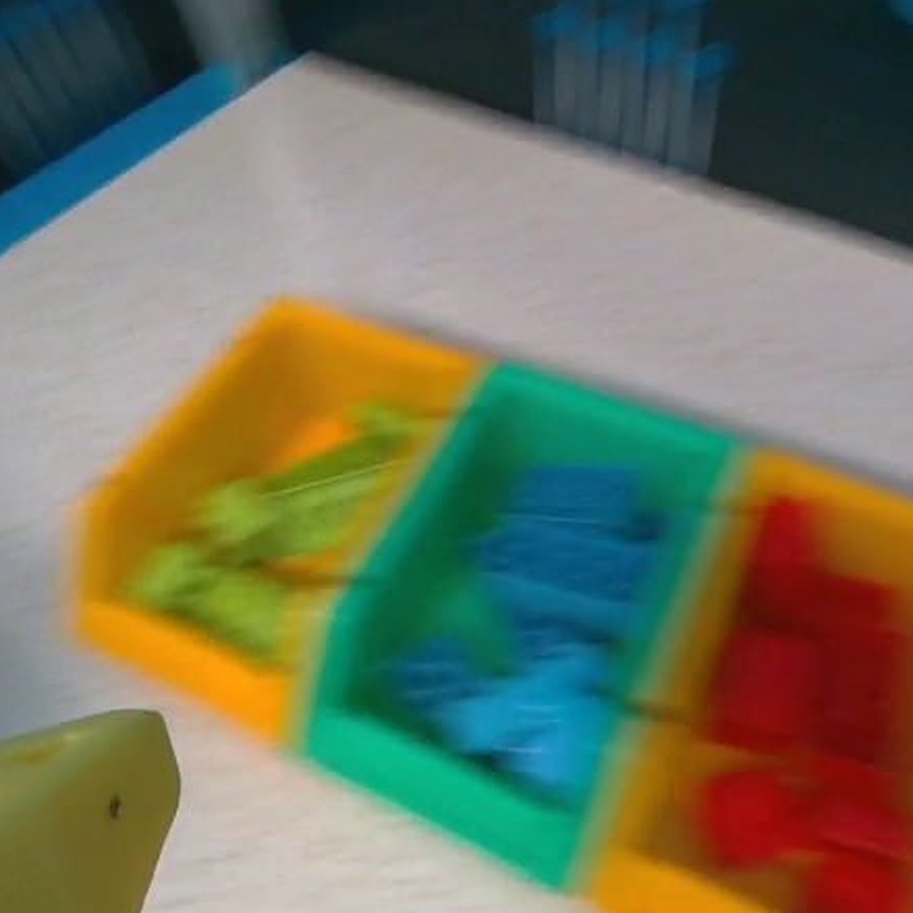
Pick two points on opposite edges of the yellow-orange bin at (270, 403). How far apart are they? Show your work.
Real size ≈ 17.8 cm
Edges: (158, 675), (345, 316)
Size in pixels = √((345 − 158)² + (675 − 316)²) = 405 px
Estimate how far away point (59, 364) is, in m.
0.490
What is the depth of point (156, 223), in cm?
57.0
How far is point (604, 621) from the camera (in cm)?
33.6
